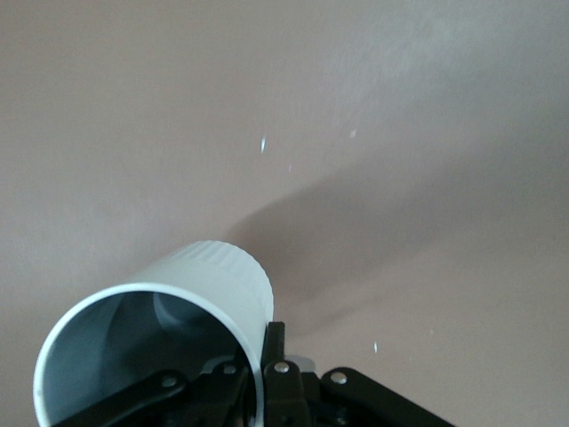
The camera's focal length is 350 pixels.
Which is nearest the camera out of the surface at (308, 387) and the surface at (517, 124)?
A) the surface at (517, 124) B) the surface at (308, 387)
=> B
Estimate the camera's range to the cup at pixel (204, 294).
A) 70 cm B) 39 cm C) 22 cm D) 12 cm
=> D
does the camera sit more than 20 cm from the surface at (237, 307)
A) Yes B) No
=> B
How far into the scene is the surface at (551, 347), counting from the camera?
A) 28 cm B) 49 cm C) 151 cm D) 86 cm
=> A
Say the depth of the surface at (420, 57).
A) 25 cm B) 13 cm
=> A
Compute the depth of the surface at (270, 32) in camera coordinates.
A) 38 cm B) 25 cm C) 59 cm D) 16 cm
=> B
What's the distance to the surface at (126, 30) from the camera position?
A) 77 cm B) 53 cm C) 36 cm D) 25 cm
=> D
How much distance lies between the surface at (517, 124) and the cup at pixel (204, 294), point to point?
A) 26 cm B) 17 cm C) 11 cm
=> A
